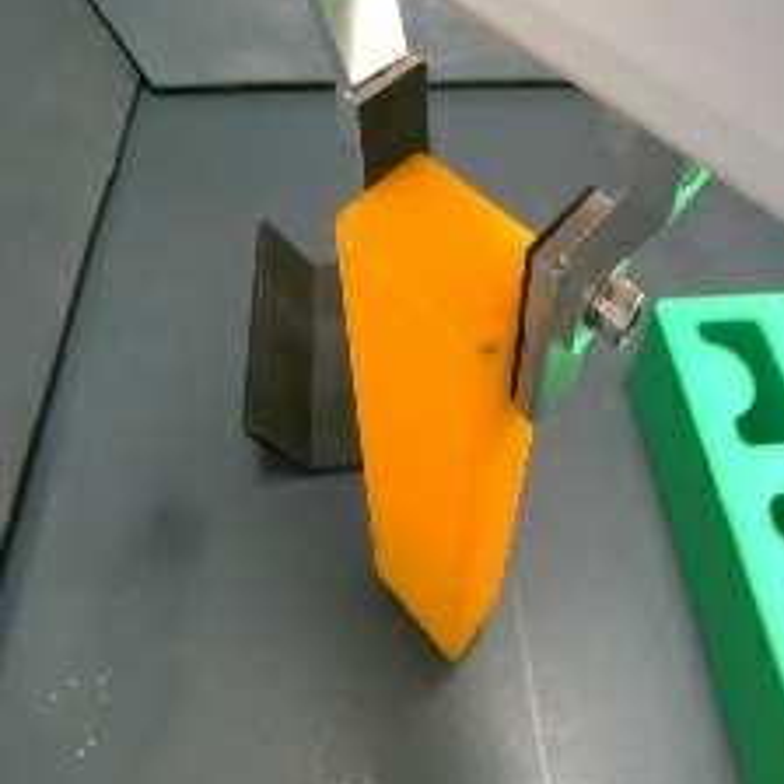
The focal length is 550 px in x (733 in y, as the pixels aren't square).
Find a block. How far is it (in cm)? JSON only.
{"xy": [432, 267], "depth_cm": 13.6}
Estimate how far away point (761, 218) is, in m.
0.417
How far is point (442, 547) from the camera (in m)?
0.202
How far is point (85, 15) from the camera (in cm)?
42.9
